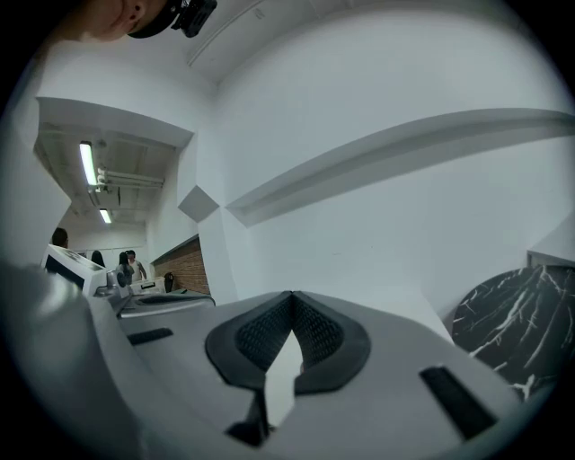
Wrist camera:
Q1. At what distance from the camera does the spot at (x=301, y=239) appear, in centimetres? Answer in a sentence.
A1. Along the camera's viewing axis, the spot at (x=301, y=239) is 75 centimetres out.

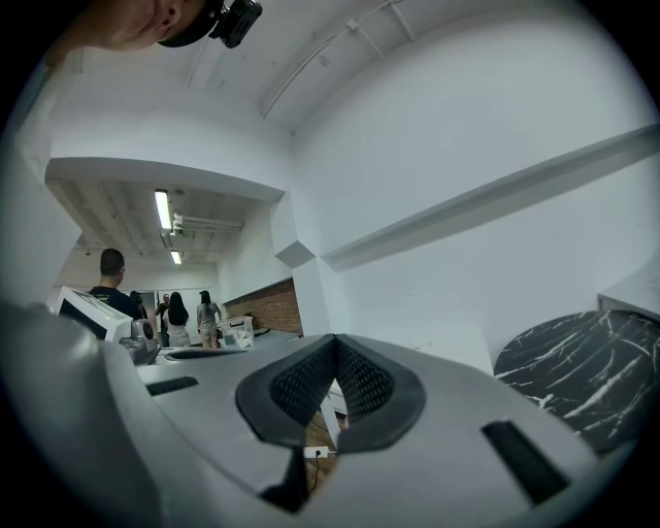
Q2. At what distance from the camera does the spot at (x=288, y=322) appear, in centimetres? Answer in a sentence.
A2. Along the camera's viewing axis, the spot at (x=288, y=322) is 194 centimetres out.

